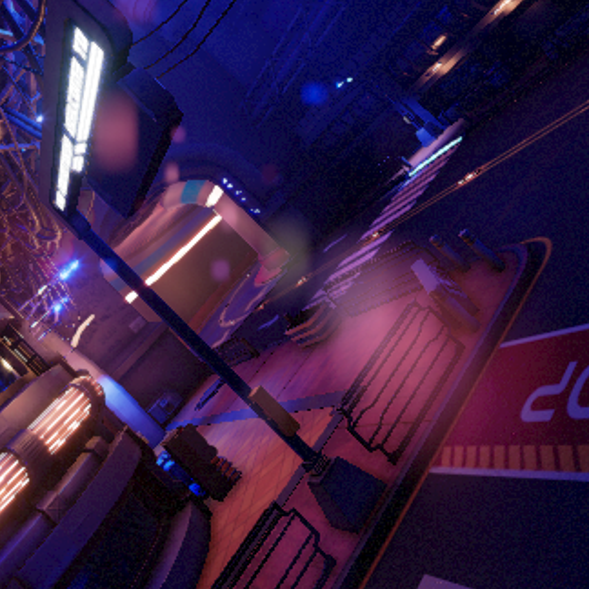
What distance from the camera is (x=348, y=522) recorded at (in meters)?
9.81

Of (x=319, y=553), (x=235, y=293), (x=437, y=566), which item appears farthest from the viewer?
(x=235, y=293)

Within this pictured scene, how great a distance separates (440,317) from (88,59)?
26.9 feet

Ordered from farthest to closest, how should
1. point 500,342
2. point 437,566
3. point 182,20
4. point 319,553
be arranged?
point 182,20, point 500,342, point 319,553, point 437,566

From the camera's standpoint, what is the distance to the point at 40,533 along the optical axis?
11492mm

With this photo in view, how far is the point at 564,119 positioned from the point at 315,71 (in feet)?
68.2

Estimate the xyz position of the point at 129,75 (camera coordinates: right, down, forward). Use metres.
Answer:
(-1.58, -2.11, 5.17)

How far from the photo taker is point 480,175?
68.1 ft

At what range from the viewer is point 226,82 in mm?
41047

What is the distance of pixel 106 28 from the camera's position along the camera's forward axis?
4683mm

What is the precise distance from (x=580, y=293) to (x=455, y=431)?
299 centimetres

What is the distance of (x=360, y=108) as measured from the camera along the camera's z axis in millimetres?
35994

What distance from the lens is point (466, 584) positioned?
7.68 metres

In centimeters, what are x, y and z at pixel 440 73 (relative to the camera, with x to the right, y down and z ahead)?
(765, -1190, 3114)

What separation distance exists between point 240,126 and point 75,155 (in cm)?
3514

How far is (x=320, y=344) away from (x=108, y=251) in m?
11.2

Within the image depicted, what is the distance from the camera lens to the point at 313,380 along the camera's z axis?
17.3 metres

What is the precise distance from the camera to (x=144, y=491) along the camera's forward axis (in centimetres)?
1466

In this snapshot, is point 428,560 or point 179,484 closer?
point 428,560

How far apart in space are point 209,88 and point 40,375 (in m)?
31.8

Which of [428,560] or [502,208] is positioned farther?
[502,208]

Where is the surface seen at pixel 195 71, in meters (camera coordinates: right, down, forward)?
(-7.28, -16.42, 40.22)

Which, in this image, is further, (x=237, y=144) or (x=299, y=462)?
(x=237, y=144)
